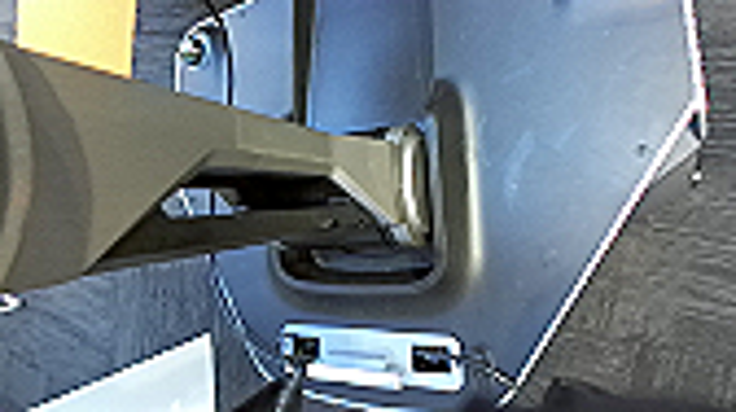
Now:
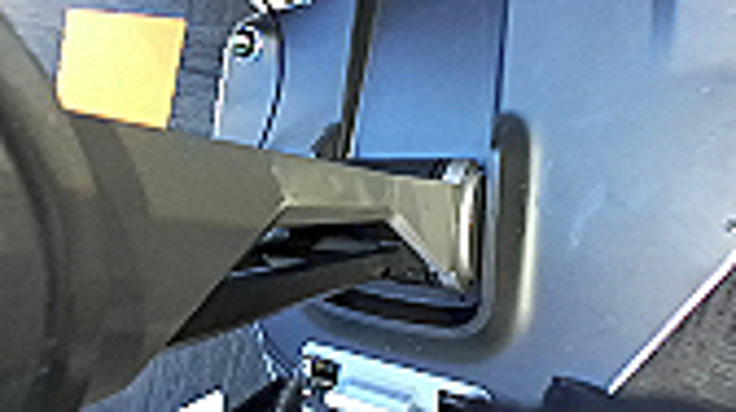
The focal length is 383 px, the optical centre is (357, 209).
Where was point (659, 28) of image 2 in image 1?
out of view
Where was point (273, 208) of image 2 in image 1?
moved
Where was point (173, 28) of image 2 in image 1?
out of view
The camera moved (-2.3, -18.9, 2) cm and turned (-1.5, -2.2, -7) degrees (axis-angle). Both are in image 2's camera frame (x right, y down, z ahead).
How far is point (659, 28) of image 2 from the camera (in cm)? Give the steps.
Same point in image 1: out of view, so can't triangulate
Estimated depth: about 34.8 cm
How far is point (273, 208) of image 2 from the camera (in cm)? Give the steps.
Same point in image 1: it moved, so can't triangulate
Estimated depth: about 16.1 cm
